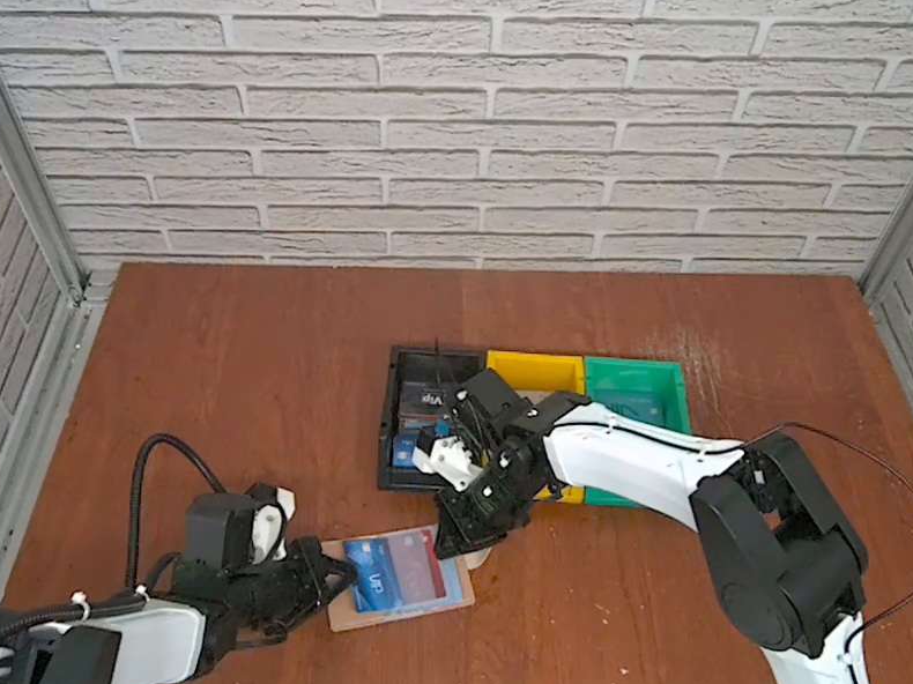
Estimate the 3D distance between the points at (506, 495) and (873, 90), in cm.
71.4
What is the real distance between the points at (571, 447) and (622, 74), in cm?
55.7
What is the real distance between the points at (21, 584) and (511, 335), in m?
0.687
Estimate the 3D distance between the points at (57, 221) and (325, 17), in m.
0.498
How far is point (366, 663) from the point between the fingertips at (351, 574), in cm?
9.4
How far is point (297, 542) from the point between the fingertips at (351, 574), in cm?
11.3
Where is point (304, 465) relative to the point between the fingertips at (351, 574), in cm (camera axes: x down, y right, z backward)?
-10.7, -7.1, -11.8
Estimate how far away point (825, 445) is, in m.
0.603
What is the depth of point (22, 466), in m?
1.064
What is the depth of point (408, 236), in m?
1.232
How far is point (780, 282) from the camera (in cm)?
127.2
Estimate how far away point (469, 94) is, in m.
1.059
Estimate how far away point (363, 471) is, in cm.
103.0
